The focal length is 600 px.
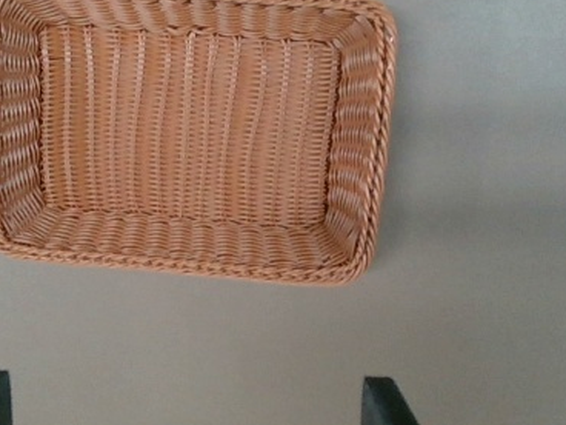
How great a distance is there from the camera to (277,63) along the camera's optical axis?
539mm

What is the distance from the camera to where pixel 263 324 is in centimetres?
59.7

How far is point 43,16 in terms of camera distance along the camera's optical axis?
1.647 ft

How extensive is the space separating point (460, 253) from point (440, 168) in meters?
0.086

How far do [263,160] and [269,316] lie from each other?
155mm

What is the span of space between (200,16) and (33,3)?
0.473ft

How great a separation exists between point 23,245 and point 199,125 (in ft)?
0.626

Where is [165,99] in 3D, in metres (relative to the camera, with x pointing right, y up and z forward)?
(-0.109, 0.105, 0.540)

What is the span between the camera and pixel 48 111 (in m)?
0.535

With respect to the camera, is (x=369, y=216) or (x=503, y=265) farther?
(x=503, y=265)

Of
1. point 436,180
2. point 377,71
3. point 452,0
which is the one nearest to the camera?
point 377,71

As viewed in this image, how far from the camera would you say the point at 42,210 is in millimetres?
548

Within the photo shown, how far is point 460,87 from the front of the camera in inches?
21.91

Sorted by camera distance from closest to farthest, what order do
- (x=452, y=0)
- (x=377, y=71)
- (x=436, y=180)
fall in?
(x=377, y=71) < (x=452, y=0) < (x=436, y=180)

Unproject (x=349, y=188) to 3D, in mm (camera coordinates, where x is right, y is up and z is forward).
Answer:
(59, 22, 543)

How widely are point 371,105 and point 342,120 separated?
4.6cm

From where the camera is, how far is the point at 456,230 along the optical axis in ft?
1.927

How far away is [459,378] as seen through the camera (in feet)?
2.041

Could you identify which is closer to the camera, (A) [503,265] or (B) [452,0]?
(B) [452,0]

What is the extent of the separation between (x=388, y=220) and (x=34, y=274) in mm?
349

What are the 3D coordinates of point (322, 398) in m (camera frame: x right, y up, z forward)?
(0.038, -0.187, 0.618)

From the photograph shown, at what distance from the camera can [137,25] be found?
51.6 centimetres

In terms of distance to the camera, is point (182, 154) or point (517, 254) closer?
point (182, 154)
